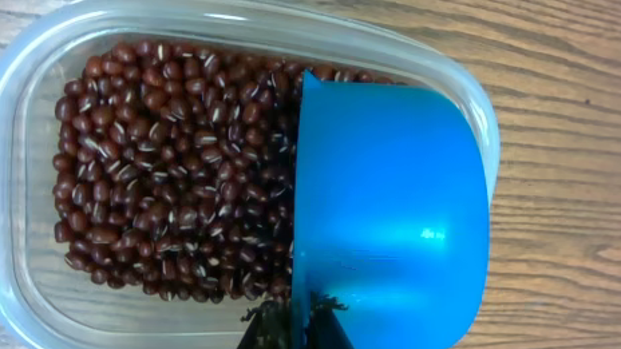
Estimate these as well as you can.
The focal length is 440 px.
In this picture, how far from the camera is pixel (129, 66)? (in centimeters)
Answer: It's 13.6 cm away.
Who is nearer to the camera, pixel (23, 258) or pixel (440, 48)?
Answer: Should be pixel (23, 258).
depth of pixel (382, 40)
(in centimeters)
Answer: Close to 12.8 cm.
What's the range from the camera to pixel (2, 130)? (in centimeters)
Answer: Roughly 10.8 cm.
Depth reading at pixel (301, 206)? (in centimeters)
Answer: Depth: 9.2 cm.
